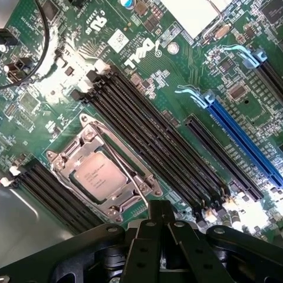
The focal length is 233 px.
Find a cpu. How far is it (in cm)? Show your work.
Pixel: (98, 174)
Edges: (83, 162), (114, 191)
Apparent size = sqrt((114 - 83)^2 + (191 - 162)^2) = 42 px
Real size ≈ 4.0 cm
Distance from the camera = focal length * real size / apparent size = 233 * 4.0 / 42 = 22.2 cm
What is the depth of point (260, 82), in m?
0.166
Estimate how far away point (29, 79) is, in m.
0.201
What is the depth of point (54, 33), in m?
0.182
